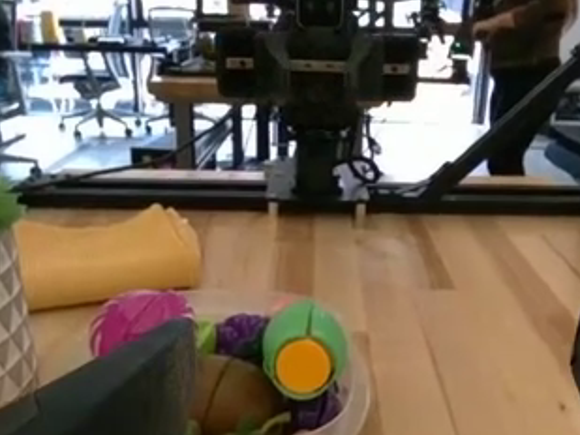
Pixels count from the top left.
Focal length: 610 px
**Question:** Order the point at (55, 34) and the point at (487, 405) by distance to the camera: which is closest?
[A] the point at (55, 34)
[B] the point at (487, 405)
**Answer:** [B]

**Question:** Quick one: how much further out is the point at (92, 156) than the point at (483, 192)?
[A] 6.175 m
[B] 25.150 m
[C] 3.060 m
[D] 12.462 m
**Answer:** [C]

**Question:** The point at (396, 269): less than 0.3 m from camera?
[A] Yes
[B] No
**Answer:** [B]

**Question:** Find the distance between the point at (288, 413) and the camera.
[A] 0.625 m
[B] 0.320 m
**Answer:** [B]

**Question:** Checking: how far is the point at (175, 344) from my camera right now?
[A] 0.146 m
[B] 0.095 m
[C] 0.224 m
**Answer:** [B]

